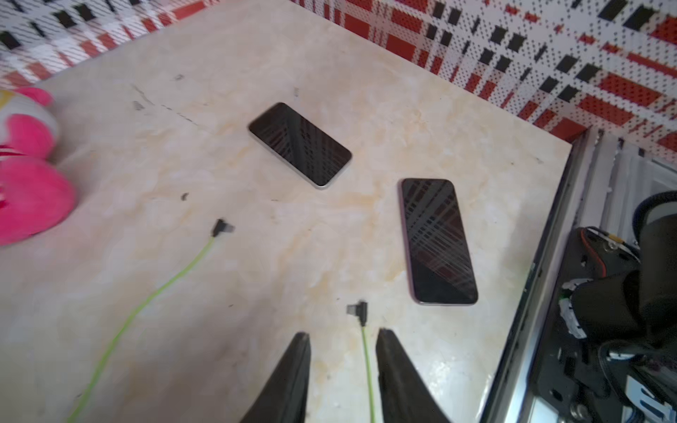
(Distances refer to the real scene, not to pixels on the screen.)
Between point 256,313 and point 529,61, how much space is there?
0.533 metres

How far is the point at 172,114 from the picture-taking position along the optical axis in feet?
1.178

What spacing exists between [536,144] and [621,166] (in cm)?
11.5

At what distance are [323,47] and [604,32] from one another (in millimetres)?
419

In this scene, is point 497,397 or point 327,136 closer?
point 497,397

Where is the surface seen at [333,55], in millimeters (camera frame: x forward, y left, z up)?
(445, 17, 269)

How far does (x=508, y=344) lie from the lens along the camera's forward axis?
23.8 centimetres

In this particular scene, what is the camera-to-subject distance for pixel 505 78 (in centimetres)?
42.6

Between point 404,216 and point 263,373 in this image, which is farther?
point 404,216

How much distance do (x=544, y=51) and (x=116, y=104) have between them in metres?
0.668

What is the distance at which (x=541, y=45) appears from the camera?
36.9 centimetres

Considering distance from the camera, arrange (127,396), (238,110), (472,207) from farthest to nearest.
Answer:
(238,110)
(472,207)
(127,396)

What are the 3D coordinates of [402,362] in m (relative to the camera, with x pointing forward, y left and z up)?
(0.075, -0.019, -0.046)

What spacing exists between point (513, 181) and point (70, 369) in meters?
0.521

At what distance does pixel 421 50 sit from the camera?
0.485 meters

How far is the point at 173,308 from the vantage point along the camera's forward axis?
9.37 inches

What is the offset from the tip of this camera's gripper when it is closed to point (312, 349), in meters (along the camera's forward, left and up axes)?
(0.131, 0.028, -0.075)

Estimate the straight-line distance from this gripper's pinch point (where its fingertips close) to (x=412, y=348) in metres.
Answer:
0.169

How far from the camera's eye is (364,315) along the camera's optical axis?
0.785 ft

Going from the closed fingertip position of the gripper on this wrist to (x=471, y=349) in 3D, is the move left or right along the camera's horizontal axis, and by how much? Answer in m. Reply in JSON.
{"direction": "right", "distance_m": 0.126}

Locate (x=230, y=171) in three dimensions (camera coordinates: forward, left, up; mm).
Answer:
(316, 149, 46)

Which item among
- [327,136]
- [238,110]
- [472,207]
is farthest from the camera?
[238,110]

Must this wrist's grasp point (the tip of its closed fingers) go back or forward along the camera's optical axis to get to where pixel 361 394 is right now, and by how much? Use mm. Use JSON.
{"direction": "forward", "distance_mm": 117}

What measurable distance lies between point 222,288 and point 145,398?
0.098 m

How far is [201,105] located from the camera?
0.371m

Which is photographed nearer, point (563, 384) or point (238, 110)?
point (563, 384)

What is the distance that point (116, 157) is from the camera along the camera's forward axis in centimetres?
31.9
